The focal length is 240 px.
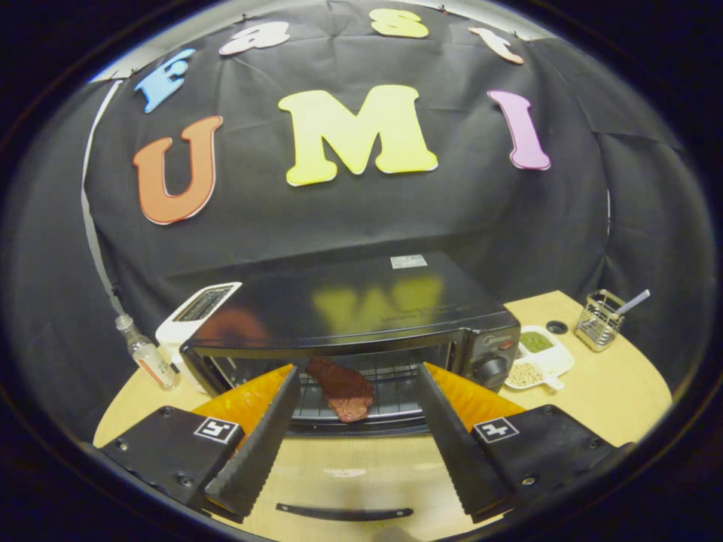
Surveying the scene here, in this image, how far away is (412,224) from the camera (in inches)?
21.39

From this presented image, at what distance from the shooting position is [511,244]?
571 millimetres

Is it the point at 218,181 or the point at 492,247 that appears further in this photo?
the point at 492,247

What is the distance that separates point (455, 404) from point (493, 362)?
120mm

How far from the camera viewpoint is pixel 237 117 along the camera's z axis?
0.438 metres

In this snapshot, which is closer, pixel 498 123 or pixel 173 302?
pixel 498 123

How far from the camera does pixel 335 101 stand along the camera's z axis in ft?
1.490

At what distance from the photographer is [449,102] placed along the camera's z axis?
452mm

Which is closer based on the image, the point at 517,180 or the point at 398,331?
the point at 398,331

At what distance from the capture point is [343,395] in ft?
0.859

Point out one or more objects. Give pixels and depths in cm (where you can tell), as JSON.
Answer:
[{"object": "wire rack", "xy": [392, 391]}, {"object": "toaster oven", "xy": [354, 331], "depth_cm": 19.4}]

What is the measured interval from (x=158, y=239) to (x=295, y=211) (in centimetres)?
41.9

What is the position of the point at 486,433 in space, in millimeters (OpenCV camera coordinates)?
(45, 67, 58)

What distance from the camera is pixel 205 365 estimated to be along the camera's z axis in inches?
7.85

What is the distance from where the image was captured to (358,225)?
540 mm

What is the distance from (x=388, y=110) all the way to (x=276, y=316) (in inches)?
22.96

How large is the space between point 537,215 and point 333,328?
675 mm

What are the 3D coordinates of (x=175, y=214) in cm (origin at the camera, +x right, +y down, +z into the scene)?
(-49.3, -17.3, 48.2)
